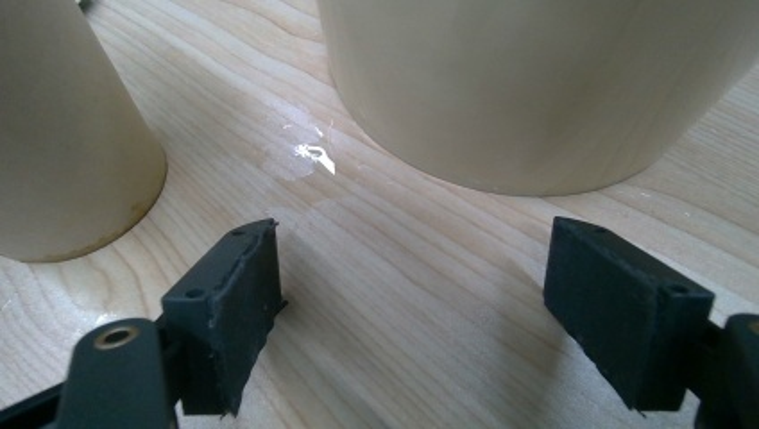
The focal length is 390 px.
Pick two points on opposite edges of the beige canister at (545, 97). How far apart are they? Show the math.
Real size ≈ 10.5 cm
Edges: (342, 97), (718, 97)
Size in pixels = 718 − 342 = 376 px
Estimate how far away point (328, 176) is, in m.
0.12
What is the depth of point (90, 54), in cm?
9.0
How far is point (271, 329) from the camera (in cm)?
9.1
